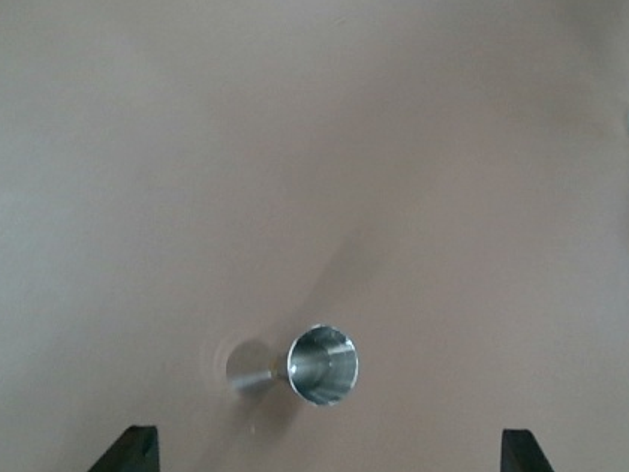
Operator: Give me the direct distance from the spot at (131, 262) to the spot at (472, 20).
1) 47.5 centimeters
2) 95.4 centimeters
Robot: 1
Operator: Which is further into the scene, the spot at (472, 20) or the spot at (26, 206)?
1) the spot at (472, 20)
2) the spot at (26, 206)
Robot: 1
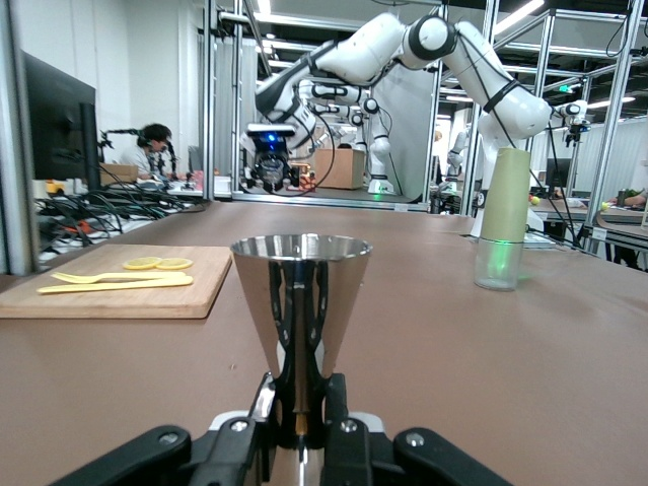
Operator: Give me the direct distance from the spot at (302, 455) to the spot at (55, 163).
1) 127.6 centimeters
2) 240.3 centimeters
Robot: 1
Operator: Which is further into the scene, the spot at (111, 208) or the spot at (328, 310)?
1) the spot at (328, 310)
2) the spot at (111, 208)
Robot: 2
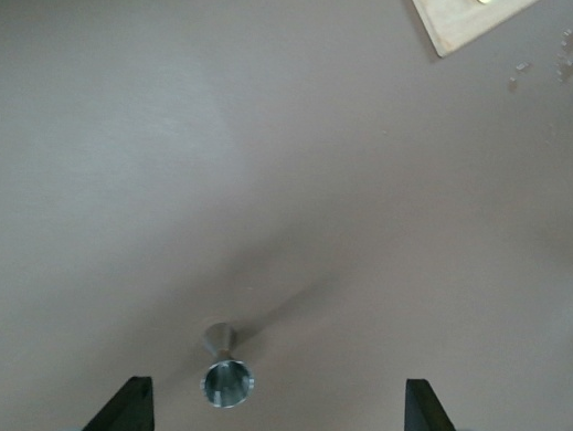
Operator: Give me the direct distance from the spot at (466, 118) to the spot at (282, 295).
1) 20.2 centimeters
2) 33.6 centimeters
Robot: 2
